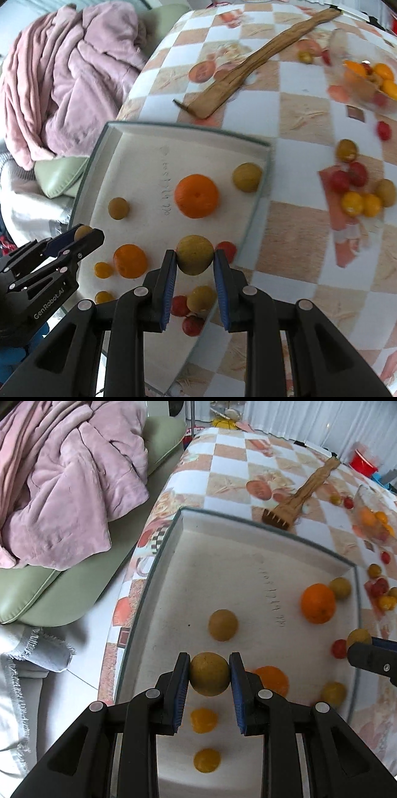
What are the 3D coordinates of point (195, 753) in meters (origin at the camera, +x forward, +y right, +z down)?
(0.125, -0.005, 0.134)

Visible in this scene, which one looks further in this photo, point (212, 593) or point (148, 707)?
point (212, 593)

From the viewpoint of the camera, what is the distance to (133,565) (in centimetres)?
19.4

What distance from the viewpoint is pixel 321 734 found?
0.142ft

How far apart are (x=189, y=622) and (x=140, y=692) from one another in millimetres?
76

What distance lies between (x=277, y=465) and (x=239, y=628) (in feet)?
1.100

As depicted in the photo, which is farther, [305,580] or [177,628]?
[305,580]

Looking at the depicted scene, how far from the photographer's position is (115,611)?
0.180 metres

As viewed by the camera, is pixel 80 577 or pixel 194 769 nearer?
pixel 194 769

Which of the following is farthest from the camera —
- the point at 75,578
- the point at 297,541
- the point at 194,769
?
the point at 75,578

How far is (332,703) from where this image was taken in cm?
12.4

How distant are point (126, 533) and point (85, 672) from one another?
59.6 centimetres

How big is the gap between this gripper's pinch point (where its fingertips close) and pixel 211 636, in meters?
0.034

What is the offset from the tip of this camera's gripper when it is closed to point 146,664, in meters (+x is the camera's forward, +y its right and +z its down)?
(0.023, -0.053, 0.014)

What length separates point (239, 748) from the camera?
4.96 inches

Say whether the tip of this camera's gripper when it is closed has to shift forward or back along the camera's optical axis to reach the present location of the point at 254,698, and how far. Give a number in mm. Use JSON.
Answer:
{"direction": "back", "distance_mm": 57}

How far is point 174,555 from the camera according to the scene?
0.188 m

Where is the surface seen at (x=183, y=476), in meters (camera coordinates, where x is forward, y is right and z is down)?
(0.242, -0.025, -0.186)

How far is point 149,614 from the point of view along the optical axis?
0.162 meters

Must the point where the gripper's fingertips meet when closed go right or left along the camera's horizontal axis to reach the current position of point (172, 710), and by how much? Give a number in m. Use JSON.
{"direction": "left", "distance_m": 0.019}

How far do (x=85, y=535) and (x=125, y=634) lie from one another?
1.151 ft

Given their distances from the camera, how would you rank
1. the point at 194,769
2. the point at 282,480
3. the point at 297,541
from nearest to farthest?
1. the point at 194,769
2. the point at 297,541
3. the point at 282,480

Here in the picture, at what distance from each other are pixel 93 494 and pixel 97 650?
0.615 meters

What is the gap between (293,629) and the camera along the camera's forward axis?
16.4 centimetres

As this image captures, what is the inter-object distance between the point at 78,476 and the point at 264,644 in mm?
464

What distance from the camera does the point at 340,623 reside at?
16.7 centimetres

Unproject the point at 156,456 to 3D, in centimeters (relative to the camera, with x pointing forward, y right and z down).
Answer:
(52.1, -15.6, -51.0)
